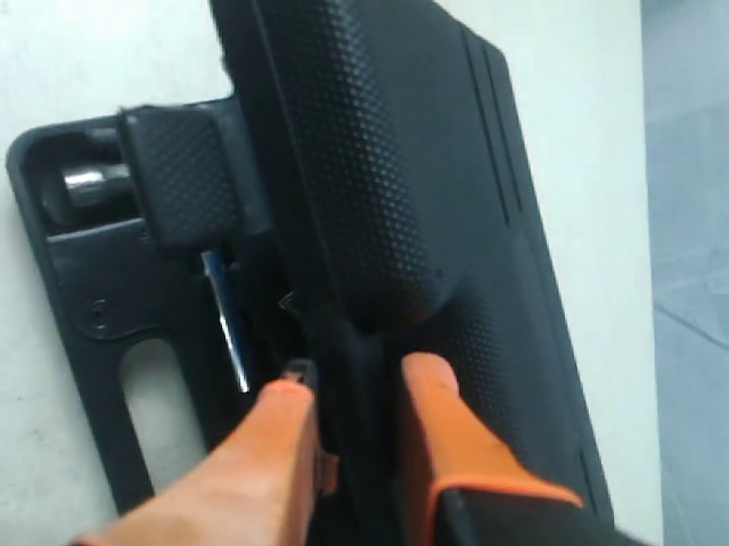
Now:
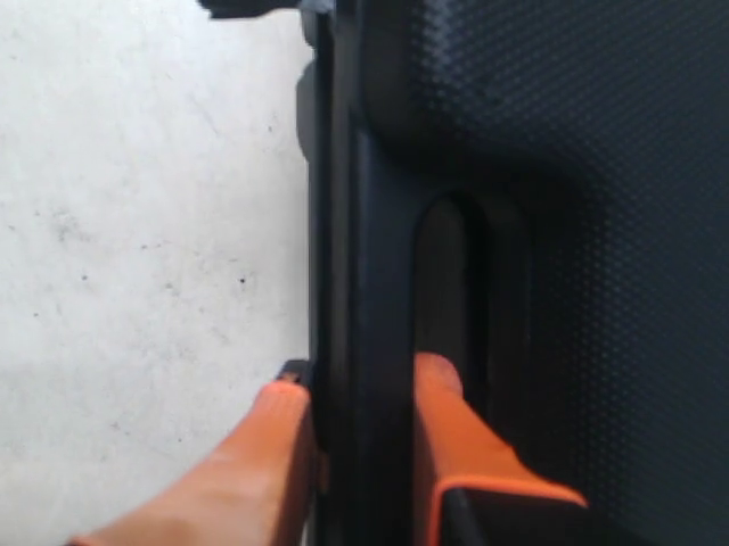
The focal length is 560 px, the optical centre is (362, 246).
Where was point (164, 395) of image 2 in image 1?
[17, 526]
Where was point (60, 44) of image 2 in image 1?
out of view
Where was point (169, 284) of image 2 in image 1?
[35, 431]
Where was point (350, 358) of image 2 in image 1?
moved
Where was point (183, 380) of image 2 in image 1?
[36, 513]
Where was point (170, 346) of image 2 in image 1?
[28, 484]
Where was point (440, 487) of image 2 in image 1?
on the gripper
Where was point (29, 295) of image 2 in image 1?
out of view
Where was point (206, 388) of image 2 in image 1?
[55, 520]
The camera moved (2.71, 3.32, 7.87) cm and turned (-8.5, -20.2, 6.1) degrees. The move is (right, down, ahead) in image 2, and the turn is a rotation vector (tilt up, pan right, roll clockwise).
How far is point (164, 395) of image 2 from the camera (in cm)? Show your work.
Same point in image 1: (17, 526)
Lens distortion: small
Corrected for the turn = (17, 526) rotated by (8.5, 20.2, -6.1) degrees = (281, 421)
Parallax in x = 281 - 164 = 117 px
Pixels from centre = 281 - 362 = -81 px
Depth = (focal length * move right - pixels from centre * move ahead) / parallax = (560 * 2.71 - (-81) * 7.87) / 117 = (1517.6 - (-637.47)) / 117 = 2155.07 / 117 = 18.4 cm
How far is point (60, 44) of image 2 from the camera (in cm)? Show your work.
Same point in image 1: out of view, so can't triangulate
Depth ~ 17.8 cm
